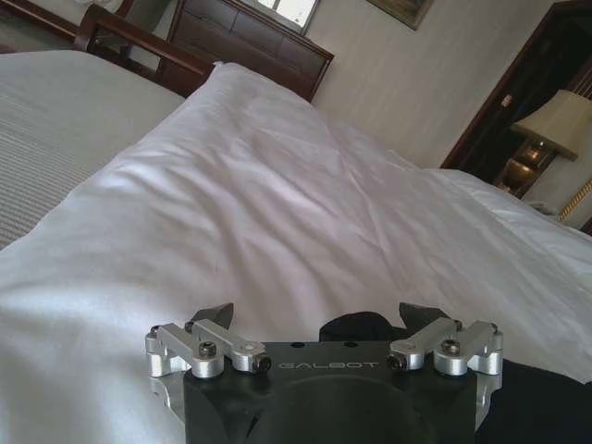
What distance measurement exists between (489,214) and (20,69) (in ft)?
4.459

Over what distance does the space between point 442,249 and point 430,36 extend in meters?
3.255

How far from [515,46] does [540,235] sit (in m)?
2.925

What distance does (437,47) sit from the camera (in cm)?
322.3

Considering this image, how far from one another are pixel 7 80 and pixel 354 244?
835mm

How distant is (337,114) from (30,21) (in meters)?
2.387

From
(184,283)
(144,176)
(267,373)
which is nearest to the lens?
(267,373)

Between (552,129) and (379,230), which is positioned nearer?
(379,230)

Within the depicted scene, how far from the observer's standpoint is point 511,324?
476 mm

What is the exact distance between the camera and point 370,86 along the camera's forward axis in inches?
131.28

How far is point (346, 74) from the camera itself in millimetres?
3273

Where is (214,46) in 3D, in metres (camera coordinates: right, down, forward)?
(-0.615, -1.324, 2.655)

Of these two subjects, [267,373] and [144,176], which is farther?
[144,176]

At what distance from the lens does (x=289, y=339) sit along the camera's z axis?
0.231 meters

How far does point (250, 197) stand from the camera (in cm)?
39.1

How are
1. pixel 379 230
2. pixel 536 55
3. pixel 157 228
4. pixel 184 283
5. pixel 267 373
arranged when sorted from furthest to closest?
pixel 536 55
pixel 379 230
pixel 157 228
pixel 184 283
pixel 267 373

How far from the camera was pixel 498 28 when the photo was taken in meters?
3.187

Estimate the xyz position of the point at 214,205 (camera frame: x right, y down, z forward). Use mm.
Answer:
(-76, -20, 329)

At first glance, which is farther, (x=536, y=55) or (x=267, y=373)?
(x=536, y=55)

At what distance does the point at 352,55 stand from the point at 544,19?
1.649 meters

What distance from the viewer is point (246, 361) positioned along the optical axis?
12.2 centimetres

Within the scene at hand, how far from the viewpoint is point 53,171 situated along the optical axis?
1.863 ft

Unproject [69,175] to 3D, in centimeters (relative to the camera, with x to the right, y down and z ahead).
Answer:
(-36.7, -8.4, 58.3)
